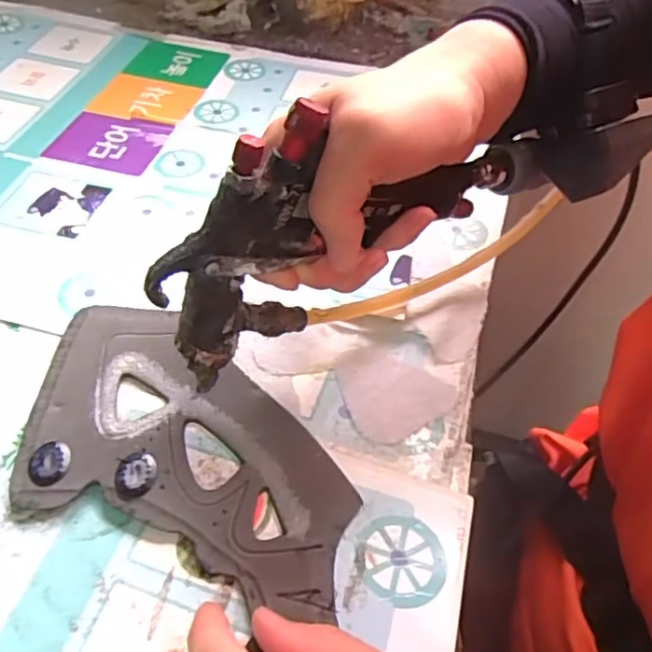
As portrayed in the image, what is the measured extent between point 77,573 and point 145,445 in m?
0.065

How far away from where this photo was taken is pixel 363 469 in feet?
1.064

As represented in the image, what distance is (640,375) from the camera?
0.366 metres

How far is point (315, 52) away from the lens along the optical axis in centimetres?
61.9

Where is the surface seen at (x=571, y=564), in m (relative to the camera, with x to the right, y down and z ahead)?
(0.149, 0.146, 0.412)

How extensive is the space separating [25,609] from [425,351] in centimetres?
24.1

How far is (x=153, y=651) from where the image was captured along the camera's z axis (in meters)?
0.260

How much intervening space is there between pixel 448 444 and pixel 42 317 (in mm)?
246

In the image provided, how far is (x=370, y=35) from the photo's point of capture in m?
0.651

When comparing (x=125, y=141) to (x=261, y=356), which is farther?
(x=125, y=141)

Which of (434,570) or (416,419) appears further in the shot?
(416,419)

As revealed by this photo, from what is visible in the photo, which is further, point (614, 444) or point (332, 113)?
point (614, 444)

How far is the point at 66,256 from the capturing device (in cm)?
40.6

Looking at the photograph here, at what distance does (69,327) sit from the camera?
0.360m

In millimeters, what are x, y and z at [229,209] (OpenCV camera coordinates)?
(-40, -49, 259)

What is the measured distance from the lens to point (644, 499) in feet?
1.120

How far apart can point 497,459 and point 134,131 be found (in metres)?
0.402

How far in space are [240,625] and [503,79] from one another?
26.3 centimetres

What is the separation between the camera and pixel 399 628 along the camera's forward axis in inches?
10.85

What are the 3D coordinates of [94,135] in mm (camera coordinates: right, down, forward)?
(-192, -158, 500)

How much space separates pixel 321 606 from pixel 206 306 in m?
0.138

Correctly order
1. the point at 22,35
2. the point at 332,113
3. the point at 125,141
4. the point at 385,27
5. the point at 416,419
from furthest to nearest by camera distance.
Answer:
the point at 385,27, the point at 22,35, the point at 125,141, the point at 416,419, the point at 332,113

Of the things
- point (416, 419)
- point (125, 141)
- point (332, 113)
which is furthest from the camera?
point (125, 141)
